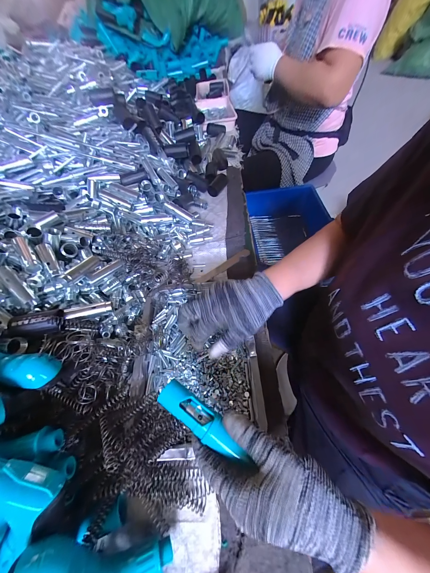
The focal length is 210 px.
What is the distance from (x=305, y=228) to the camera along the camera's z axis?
0.98 metres

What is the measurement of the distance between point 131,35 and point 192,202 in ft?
4.62

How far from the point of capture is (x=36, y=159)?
43.8cm

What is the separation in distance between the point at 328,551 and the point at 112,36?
190.2cm

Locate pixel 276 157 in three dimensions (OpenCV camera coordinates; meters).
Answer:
(0.253, -0.529, 0.855)

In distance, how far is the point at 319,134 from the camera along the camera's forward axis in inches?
33.29

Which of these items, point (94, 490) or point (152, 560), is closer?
point (152, 560)

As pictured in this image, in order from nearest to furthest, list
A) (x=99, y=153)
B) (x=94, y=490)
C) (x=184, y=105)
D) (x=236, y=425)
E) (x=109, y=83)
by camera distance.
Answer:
(x=236, y=425) → (x=94, y=490) → (x=99, y=153) → (x=109, y=83) → (x=184, y=105)

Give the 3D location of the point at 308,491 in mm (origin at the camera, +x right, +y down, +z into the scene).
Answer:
(74, 161, 163)

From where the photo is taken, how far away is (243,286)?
295 mm

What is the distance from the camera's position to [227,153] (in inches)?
25.94

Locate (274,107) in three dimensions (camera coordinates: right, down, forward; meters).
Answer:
(0.239, -0.725, 0.842)

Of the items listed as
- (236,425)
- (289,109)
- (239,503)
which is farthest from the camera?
(289,109)

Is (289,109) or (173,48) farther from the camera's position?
(173,48)

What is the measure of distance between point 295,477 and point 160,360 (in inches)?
8.76

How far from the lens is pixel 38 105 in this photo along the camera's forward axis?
0.58 meters

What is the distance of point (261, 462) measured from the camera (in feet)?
0.60

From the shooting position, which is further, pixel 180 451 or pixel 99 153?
pixel 99 153

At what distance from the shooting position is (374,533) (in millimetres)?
152

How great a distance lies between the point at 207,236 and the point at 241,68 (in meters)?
1.48

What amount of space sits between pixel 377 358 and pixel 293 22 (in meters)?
1.15

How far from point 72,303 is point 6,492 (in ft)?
0.81

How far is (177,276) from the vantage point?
420 mm
